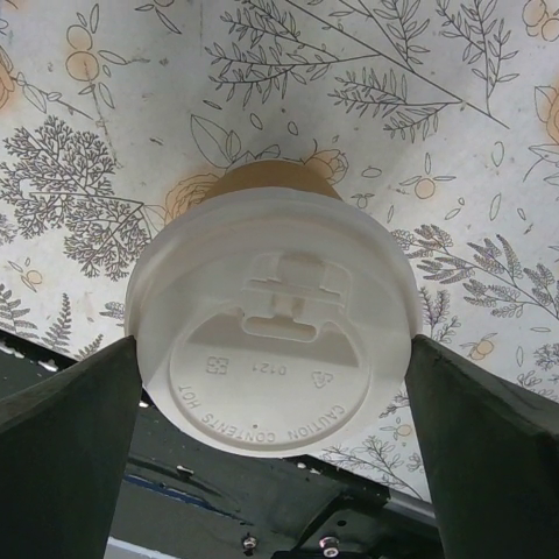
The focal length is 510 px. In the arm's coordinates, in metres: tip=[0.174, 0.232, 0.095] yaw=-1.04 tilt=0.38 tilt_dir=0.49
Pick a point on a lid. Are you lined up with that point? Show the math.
Lid: at (275, 320)
Where the gripper would land: (272, 347)
Error right in the picture ~ 0.001 m
Error up in the picture ~ 0.013 m
Picture right, in the arm's axes = (cos(yaw), sin(yaw)) = (cos(-1.04), sin(-1.04)) = (0.506, -0.862)
Picture up, in the arm's axes = (-sin(yaw), cos(yaw)) = (0.862, 0.506)
Move = error right * picture right + error up * picture up = 0.001 * (0.506, -0.862) + 0.013 * (0.862, 0.506) = (0.012, 0.006) m
Target = tip + move = (0.174, 0.232) + (0.012, 0.006) = (0.186, 0.238) m
Length of the move = sqrt(0.012**2 + 0.006**2) = 0.013 m
Lined up (within 0.02 m)? 0.013 < 0.02, so yes
